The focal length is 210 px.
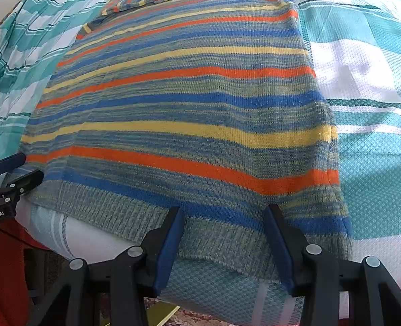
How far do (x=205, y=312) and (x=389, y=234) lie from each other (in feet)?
0.373

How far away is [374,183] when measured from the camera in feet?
0.278

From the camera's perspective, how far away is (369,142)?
0.309 ft

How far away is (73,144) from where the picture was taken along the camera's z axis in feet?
0.562

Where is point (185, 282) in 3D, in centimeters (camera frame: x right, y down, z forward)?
(-1.0, 6.7, 10.3)

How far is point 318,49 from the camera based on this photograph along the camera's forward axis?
13.7 cm

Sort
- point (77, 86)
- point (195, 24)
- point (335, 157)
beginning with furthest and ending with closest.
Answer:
point (77, 86)
point (195, 24)
point (335, 157)

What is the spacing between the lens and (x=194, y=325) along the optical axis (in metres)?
0.496

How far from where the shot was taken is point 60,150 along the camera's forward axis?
0.580ft

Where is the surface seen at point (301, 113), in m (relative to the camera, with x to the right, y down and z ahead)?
(0.065, -0.032, 0.121)

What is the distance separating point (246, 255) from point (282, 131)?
0.254 feet

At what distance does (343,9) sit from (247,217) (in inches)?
9.88

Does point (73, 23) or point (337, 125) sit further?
point (73, 23)

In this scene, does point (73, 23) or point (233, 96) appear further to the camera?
point (73, 23)

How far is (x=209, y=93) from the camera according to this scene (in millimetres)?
146

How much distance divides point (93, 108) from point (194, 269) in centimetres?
17.1

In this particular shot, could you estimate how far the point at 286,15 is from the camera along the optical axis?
0.156 metres

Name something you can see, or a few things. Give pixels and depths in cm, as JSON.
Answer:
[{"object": "sweater", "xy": [185, 102], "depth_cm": 15.0}]
